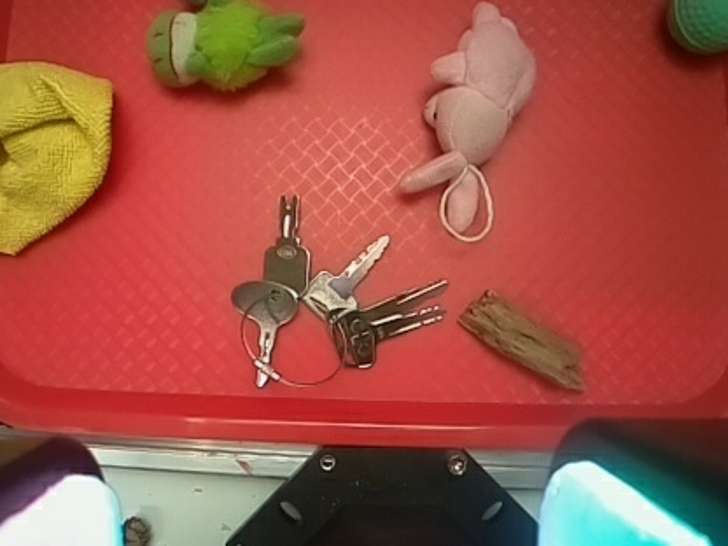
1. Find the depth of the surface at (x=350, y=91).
29.8 cm
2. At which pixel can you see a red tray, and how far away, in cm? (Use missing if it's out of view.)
(x=39, y=380), 28.1 cm
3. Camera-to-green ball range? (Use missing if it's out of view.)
27.9 cm
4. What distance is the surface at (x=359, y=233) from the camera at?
29.3 cm
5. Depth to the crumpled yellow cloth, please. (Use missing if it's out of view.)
26.3 cm
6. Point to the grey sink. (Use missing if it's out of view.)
missing
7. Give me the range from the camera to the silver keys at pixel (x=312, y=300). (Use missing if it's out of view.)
28.8 cm
